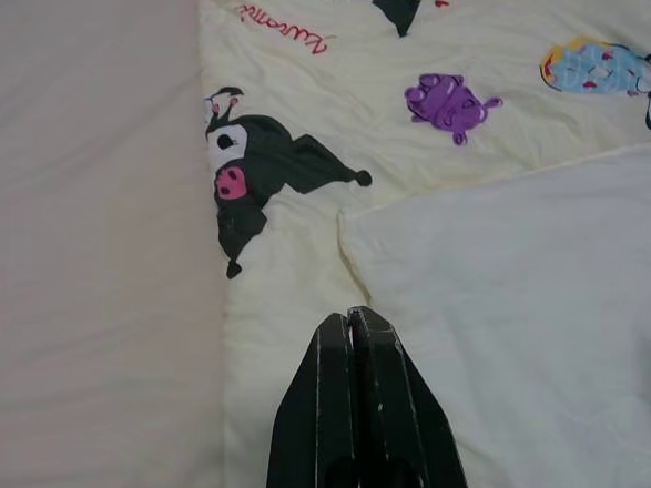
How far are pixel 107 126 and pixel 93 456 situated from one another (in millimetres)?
391

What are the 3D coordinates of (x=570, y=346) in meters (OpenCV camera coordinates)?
(0.196, 0.082, 0.358)

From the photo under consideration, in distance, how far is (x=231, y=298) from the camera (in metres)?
0.401

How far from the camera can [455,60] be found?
0.589 m

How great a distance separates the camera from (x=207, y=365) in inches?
16.16

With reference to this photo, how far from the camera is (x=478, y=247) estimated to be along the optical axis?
0.403 metres

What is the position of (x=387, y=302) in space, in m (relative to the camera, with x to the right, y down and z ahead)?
(0.054, 0.050, 0.388)

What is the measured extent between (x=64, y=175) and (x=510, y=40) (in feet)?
1.938

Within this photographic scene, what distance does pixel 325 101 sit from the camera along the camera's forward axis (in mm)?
550

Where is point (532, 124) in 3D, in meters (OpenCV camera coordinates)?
(0.245, -0.141, 0.532)

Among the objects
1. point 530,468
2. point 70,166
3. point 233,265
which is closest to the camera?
point 530,468

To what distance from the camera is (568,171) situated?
0.444 meters

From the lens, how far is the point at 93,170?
53.0cm

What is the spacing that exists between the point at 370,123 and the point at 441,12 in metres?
0.236

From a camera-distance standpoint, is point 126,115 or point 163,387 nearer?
point 163,387

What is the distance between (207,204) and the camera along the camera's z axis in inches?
19.92

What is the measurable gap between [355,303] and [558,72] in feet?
1.343

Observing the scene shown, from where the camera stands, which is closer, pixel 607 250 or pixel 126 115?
pixel 607 250

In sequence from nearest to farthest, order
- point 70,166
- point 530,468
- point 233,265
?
point 530,468, point 233,265, point 70,166

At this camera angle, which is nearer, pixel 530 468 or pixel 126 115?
pixel 530 468

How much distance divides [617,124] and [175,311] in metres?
0.531

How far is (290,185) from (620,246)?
307mm

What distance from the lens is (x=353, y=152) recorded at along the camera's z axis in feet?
1.636
